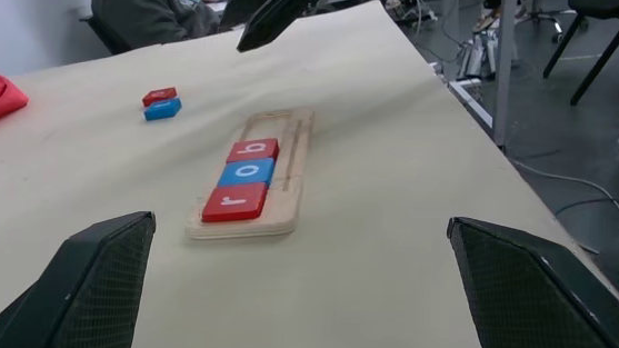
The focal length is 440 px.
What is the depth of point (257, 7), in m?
0.37
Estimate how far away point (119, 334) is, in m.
0.08
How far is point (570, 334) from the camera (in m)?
0.06
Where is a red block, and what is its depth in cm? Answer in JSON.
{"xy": [235, 202], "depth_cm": 21.9}
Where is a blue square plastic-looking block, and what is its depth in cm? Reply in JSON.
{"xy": [255, 171], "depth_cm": 24.6}
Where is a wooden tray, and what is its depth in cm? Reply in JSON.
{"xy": [289, 125], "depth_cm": 30.3}
